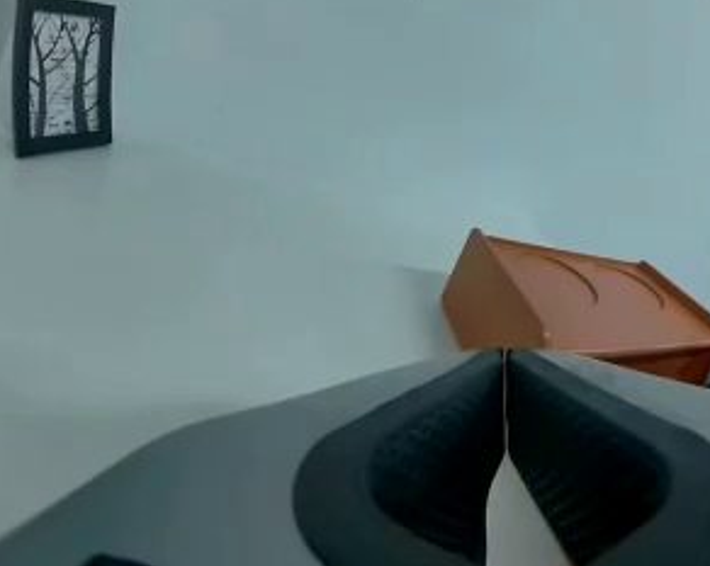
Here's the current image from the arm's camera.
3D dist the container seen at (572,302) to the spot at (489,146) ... 39.9 centimeters.
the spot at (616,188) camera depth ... 65.5 centimeters.
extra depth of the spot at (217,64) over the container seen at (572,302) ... 21.3 centimeters.
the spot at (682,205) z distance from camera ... 69.5 centimeters.
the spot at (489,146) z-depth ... 59.4 centimeters.
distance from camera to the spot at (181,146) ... 56.8 centimeters.
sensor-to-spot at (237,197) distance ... 50.7 centimeters.
